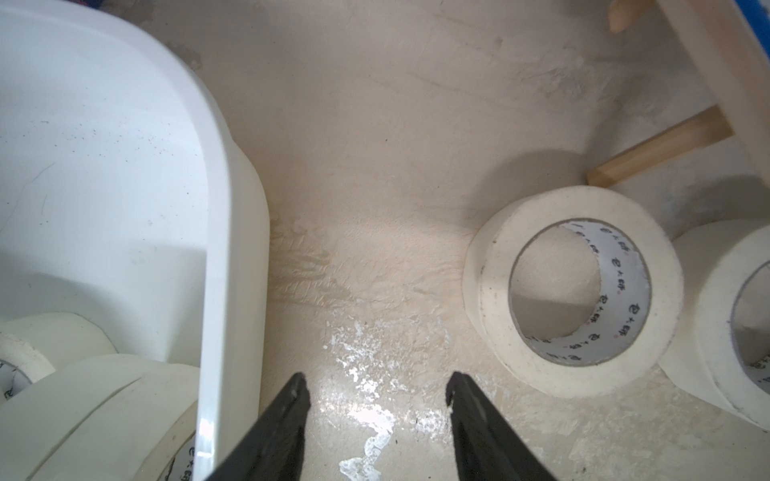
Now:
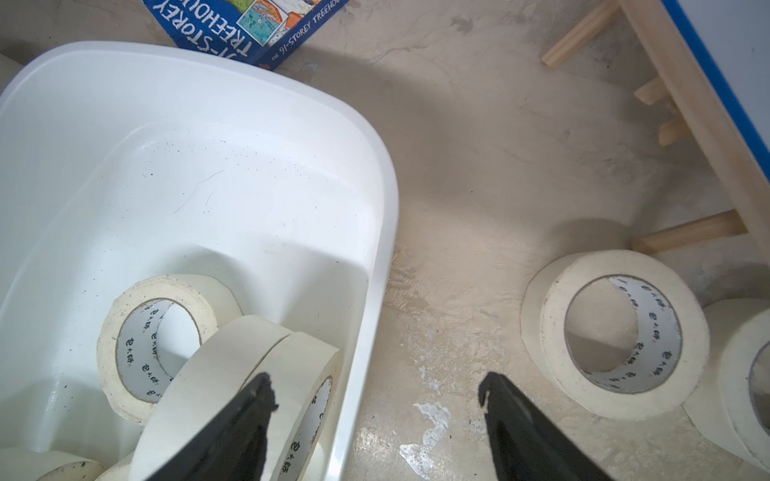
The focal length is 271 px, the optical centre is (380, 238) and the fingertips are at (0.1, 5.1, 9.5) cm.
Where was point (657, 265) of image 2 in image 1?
[617, 199]
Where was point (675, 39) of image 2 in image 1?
out of view
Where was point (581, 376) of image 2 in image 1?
[534, 355]
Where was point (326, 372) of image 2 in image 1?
[185, 428]
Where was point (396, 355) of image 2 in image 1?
[321, 360]
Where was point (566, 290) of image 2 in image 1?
[506, 251]
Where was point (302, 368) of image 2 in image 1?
[131, 434]
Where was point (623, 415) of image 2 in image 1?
[586, 391]
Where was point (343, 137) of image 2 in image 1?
[157, 81]
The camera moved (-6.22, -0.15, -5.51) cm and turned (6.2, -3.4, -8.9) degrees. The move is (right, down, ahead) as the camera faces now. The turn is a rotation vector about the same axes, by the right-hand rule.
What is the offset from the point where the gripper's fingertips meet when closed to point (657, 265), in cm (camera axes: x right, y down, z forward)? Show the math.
In image 1: (617, 199)
Lens distortion: small, but non-square pixels can throw off triangulation
Depth ≈ 20.3 cm
Right of the camera ≈ 20.9 cm
Down from the camera ≈ 1.9 cm
Offset = (right, down, depth) − fingertips = (20.9, 1.9, 20.3) − (0.1, 5.1, 9.5) = (20.8, -3.2, 10.8) cm
Between the fingers? no
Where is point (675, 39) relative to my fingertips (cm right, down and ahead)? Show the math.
In image 1: out of view, so can't triangulate
Depth ≈ 16.6 cm
Right of the camera ≈ 18.2 cm
Down from the camera ≈ -11.4 cm
Offset = (right, down, depth) − fingertips = (18.2, -11.4, 16.6) − (0.1, 5.1, 9.5) = (18.1, -16.5, 7.1) cm
Between the fingers? no
